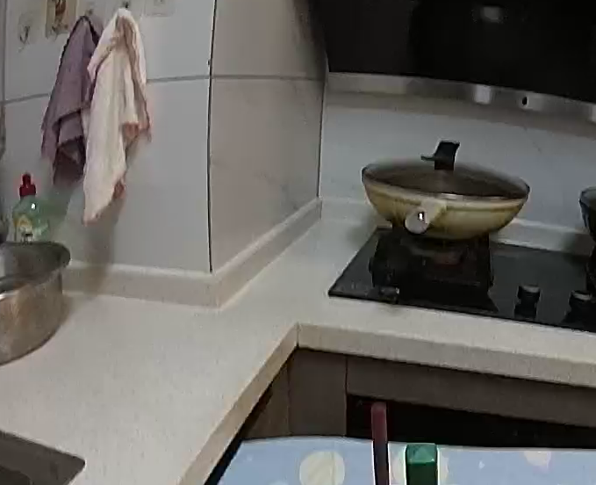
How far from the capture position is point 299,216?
120.2 centimetres

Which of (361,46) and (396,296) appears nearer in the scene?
(396,296)

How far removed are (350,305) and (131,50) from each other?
1.759 ft

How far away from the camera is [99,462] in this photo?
496 millimetres

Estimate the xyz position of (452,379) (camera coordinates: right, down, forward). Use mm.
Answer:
(227, 200, 756)

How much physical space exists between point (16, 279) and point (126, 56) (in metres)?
0.392

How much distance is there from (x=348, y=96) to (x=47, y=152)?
0.733 meters

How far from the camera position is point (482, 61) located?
3.501 feet

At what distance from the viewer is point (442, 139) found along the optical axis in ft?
4.058

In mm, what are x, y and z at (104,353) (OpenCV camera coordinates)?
(-276, 141, 716)

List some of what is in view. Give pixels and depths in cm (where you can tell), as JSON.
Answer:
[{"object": "dark red chopstick", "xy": [379, 459]}, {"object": "stove", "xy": [535, 301], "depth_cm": 82.9}]

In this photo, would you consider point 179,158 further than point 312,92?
No

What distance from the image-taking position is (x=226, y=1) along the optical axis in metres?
0.755

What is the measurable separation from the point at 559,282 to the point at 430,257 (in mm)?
262

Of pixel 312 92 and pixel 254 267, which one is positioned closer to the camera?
pixel 254 267

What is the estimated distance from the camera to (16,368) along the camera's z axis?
68.0cm

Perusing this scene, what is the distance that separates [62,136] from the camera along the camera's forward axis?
0.788 meters

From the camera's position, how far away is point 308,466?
558mm
